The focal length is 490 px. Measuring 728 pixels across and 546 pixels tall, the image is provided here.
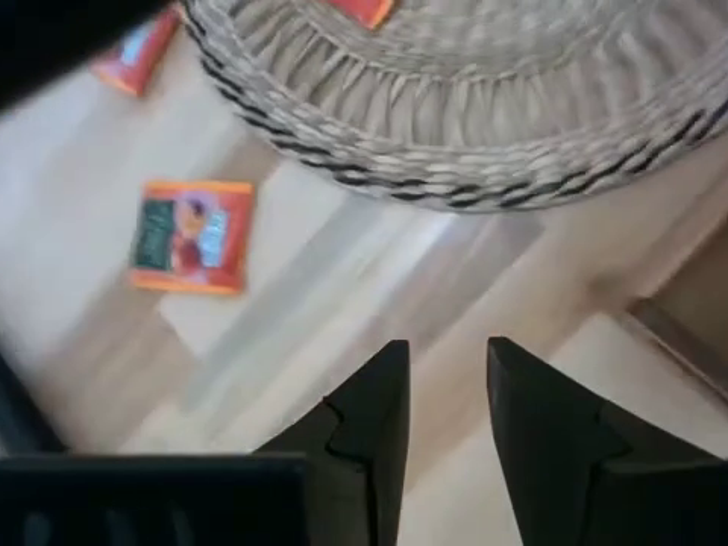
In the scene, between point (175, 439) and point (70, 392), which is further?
point (70, 392)

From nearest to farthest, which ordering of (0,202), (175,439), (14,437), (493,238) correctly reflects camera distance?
(493,238), (175,439), (14,437), (0,202)

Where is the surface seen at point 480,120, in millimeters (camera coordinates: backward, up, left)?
(-236, 74, -57)

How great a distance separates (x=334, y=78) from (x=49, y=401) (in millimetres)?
269

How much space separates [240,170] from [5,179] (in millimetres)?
188

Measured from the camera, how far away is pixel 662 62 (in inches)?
8.15

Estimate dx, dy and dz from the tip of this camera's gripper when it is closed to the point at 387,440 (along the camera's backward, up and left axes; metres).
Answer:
(0.036, -0.005, 0.016)

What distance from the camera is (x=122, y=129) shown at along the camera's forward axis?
0.322 m

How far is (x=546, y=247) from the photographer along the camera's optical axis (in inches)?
8.82

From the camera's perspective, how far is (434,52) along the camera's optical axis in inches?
9.70

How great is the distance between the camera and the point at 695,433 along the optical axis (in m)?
0.197

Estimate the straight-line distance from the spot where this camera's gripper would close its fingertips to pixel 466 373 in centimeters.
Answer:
13.3

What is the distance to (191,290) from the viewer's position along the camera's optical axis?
0.964ft

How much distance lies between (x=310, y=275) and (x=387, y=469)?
19.9cm

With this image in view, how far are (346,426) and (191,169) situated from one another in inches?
10.46

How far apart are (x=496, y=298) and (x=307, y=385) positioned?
0.361 ft

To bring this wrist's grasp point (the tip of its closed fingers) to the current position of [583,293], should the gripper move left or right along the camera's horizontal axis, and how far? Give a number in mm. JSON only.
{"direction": "right", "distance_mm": 81}

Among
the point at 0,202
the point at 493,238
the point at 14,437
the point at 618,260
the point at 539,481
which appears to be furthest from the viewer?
the point at 0,202

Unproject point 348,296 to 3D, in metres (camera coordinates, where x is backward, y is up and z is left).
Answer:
(-0.259, -0.012, 0.008)

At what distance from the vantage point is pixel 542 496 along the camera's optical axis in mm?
72

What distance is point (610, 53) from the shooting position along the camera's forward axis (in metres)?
0.215

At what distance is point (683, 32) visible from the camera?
204 millimetres

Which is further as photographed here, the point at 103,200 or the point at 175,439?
the point at 103,200

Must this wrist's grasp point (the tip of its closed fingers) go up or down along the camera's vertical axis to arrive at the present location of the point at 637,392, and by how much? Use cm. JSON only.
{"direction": "down", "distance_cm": 3.3}

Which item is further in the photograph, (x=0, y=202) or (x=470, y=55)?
(x=0, y=202)

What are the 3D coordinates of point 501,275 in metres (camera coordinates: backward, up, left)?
(-0.231, -0.001, -0.066)

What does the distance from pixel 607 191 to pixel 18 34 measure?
39.6 centimetres
